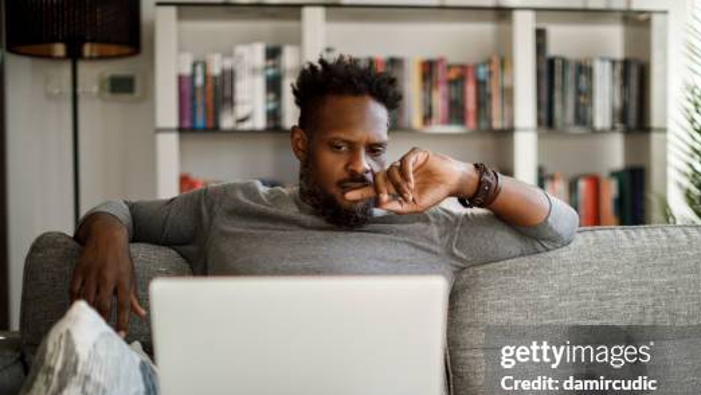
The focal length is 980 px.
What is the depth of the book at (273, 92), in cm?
372.5
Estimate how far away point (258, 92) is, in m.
3.72
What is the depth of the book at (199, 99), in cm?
371.5
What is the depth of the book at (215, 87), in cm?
372.1
